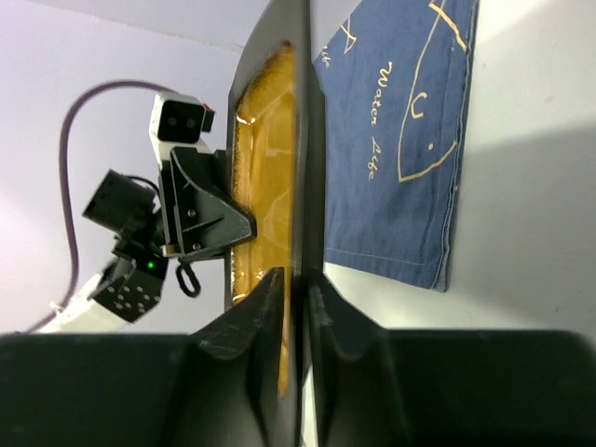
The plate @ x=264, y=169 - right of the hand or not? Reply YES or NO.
NO
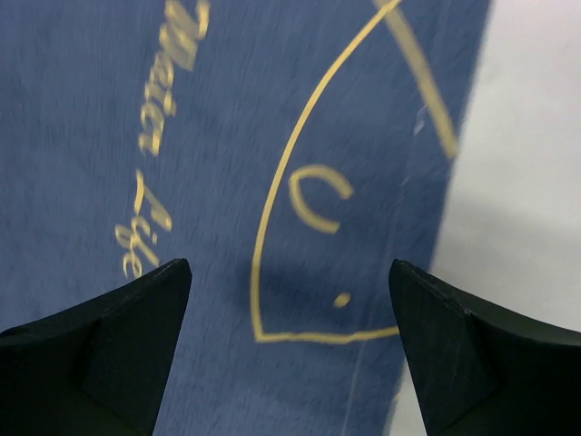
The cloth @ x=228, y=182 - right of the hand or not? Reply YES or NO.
NO
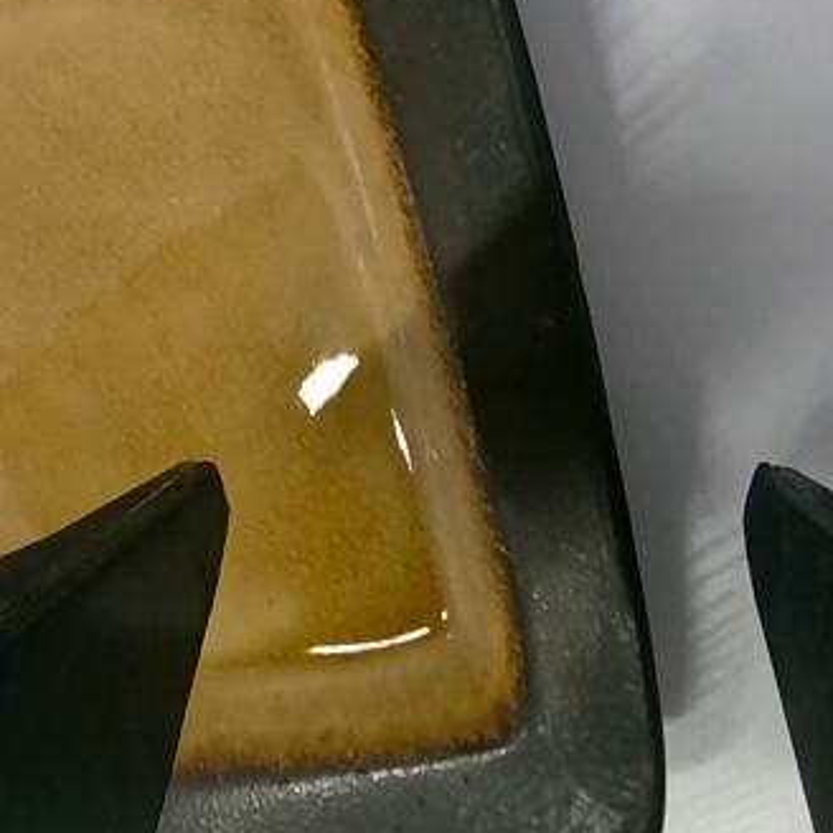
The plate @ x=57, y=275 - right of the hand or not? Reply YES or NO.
NO
